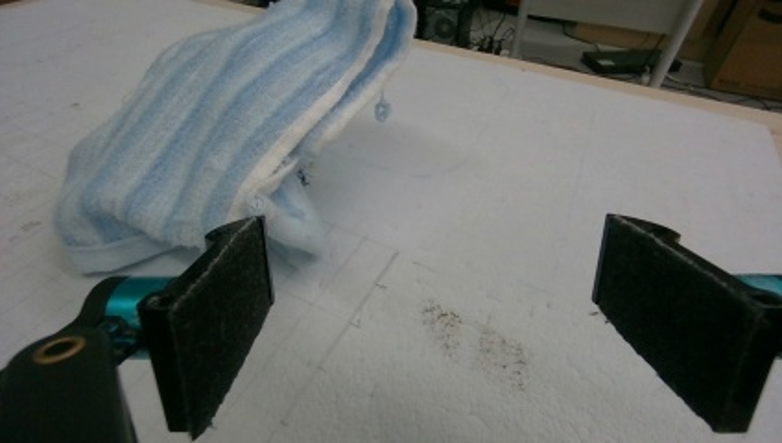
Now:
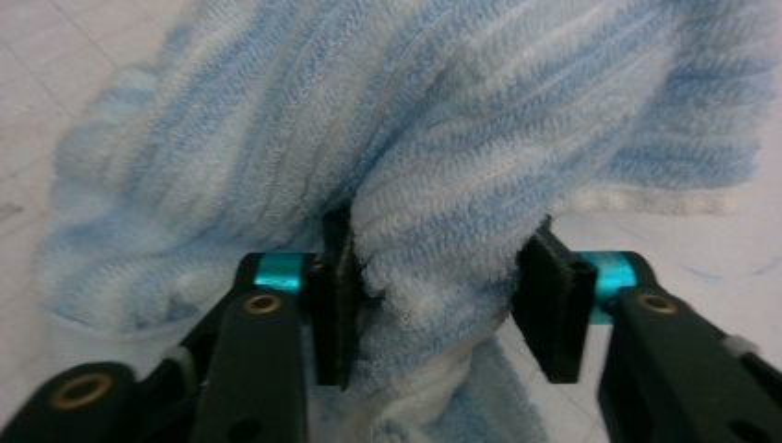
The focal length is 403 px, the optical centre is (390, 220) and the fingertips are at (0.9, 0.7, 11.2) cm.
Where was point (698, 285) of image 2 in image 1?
[417, 182]
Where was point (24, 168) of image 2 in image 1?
[38, 207]
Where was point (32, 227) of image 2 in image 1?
[47, 227]
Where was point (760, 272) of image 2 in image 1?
[450, 170]
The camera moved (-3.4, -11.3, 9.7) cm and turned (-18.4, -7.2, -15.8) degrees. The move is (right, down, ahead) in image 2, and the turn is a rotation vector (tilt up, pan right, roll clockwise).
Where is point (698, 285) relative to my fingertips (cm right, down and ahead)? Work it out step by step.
Match in image 1: (417, 182)
Lens distortion: small
Without the rotation = (417, 182) rotated by (18.4, 7.2, 15.8) degrees = (502, 60)
Shift in y = 60 - 285 = -225 px
Pixels from centre = 60 - 220 = -160 px
Depth = (focal length × move down - pixels from centre × move ahead) / shift = (403 × (-11.3) - (-160) × 9.7) / (-225) = (-4553.9 - (-1552)) / (-225) = -3001.9 / (-225) = 13.3 cm
Right of the camera = (x - centre x) × depth / focal length = (698 - 390) × 13.3 / 403 = 10.2 cm
Down from the camera = (y - centre y) × depth / focal length = (285 - 220) × 13.3 / 403 = 2.1 cm
Offset = (right, down, depth) - fingertips = (10.2, 2.1, 13.3) - (0.9, 0.7, 11.2) = (9.3, 1.4, 2.1) cm
Between the fingers? no
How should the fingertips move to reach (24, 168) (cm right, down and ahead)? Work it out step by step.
Match in image 1: (38, 207)
Lens distortion: small
Without the rotation = (38, 207) rotated by (18.4, 7.2, 15.8) degrees = (123, -11)
Shift in y = -11 - 168 = -179 px
Pixels from centre = -11 - 220 = -231 px
Depth = (focal length × move down - pixels from centre × move ahead) / shift = (403 × (-11.3) - (-231) × 9.7) / (-179) = (-4553.9 - (-2240.7)) / (-179) = -2313.2 / (-179) = 12.9 cm
Right of the camera = (x - centre x) × depth / focal length = (24 - 390) × 12.9 / 403 = -11.7 cm
Down from the camera = (y - centre y) × depth / focal length = (168 - 220) × 12.9 / 403 = -1.7 cm
Offset = (right, down, depth) - fingertips = (-11.7, -1.7, 12.9) - (0.9, 0.7, 11.2) = (-12.6, -2.4, 1.7) cm
Between the fingers? no
